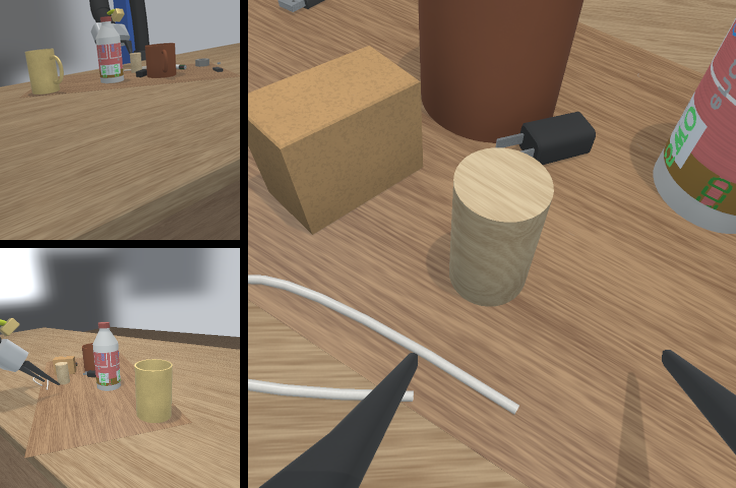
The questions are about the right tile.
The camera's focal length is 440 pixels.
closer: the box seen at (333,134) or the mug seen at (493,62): box
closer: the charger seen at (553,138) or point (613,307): point (613,307)
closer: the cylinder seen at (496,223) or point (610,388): cylinder seen at (496,223)
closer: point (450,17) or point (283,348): point (283,348)
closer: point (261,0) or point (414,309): point (414,309)
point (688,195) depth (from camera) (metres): 0.226
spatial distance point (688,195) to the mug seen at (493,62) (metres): 0.121
